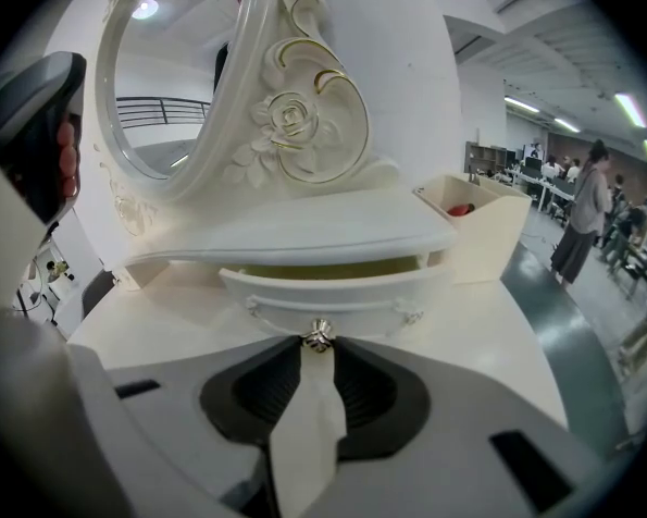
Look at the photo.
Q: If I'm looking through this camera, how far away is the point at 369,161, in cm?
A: Looks like 17.9 centimeters.
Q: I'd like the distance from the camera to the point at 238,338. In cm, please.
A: Depth: 17.0 centimeters.
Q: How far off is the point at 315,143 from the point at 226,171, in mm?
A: Approximately 141 millimeters.
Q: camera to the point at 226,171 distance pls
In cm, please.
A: I'd say 20.8 centimeters.
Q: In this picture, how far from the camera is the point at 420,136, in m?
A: 0.168 meters.
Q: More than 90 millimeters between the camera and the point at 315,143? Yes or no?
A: yes
